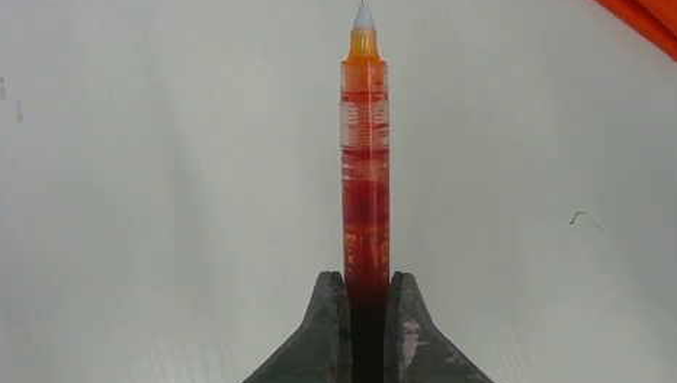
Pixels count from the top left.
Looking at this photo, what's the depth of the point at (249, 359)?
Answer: About 31.0 centimeters from the camera.
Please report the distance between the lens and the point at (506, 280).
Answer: Depth: 32.1 centimeters.
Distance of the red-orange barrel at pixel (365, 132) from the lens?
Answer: It's roughly 12.2 centimeters from the lens.
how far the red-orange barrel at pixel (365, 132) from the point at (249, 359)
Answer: I'd say 21.6 centimeters.
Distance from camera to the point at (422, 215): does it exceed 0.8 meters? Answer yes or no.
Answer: no
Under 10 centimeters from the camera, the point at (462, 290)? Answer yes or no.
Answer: no
